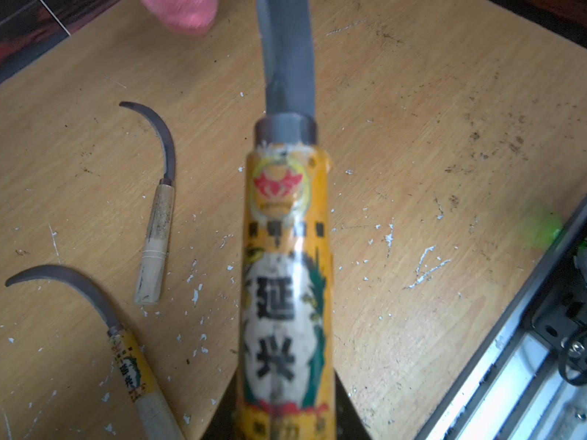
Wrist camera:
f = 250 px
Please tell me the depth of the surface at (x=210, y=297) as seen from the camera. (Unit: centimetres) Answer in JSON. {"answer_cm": 25.9}
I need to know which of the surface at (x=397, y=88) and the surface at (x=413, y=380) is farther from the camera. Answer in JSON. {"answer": "surface at (x=397, y=88)"}
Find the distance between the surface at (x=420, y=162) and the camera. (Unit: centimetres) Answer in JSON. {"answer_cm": 30.1}
